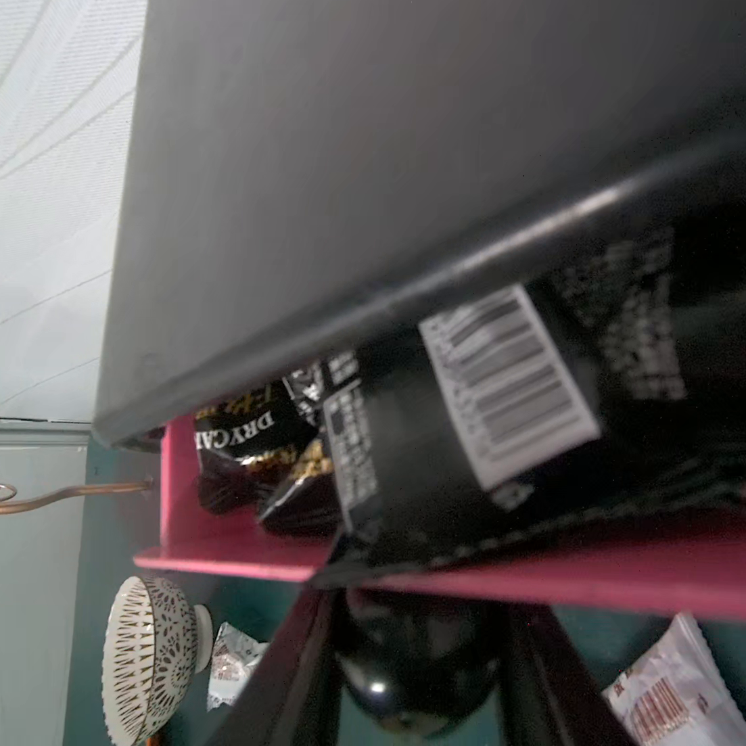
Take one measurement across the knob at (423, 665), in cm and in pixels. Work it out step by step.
Actual span: about 2.6 cm
Endpoints: (336, 656), (496, 674)
Span in the image = sqrt((496 - 336)^2 + (674 - 656)^2) = 161 px
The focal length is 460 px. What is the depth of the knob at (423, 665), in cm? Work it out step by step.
Distance from the camera = focal length * actual span / span in the image = 460 * 2.6 / 161 = 7.4 cm
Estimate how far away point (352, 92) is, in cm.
6.5
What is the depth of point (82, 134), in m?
0.32
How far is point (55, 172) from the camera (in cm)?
33.9
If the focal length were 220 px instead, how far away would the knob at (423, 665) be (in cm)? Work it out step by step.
Distance from the camera = focal length * actual span / span in the image = 220 * 2.6 / 161 = 3.6 cm
